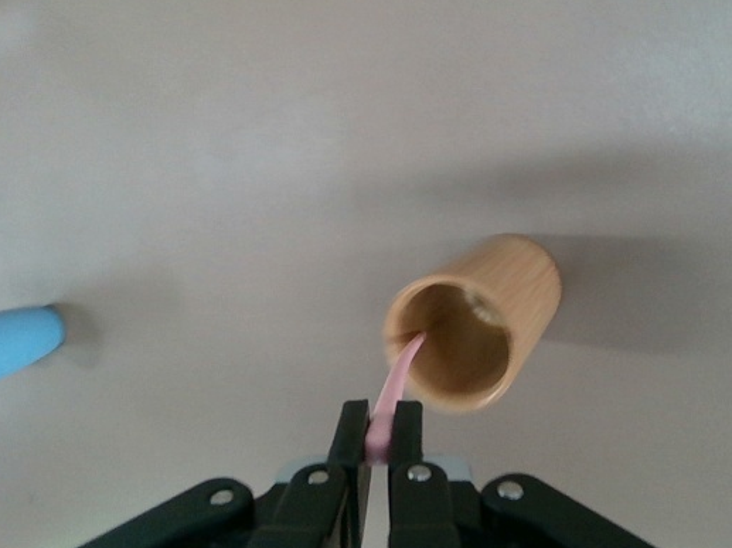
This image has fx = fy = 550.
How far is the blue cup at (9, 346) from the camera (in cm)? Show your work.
Physical size ≈ 6.8 cm
Edge pixels: (1, 312), (16, 371)
Size in pixels = sqrt((16 - 1)^2 + (371 - 312)^2) = 61 px
Depth = focal length * physical size / size in pixels = 550 * 6.8 / 61 = 61.3 cm
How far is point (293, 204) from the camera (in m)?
0.49
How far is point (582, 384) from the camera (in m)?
0.41
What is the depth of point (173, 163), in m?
0.54
